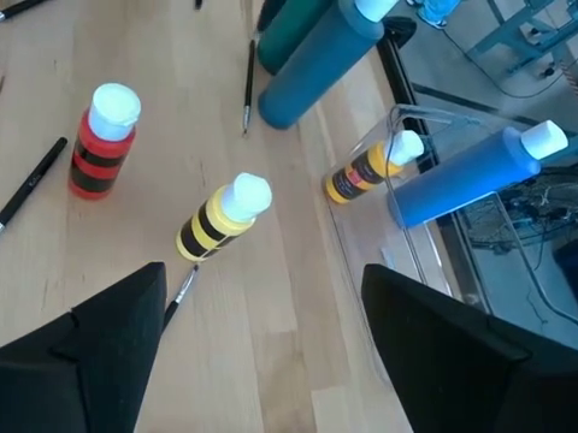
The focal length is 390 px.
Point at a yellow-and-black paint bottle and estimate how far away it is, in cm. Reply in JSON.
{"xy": [224, 218], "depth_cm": 25.4}
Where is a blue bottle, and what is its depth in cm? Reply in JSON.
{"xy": [496, 162], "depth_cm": 35.3}
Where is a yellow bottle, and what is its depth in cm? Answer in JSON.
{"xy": [355, 179], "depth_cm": 38.0}
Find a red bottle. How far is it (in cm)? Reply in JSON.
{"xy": [106, 128], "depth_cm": 22.4}
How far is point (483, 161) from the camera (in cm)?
36.2
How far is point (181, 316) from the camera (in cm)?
29.3
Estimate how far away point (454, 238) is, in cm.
47.4
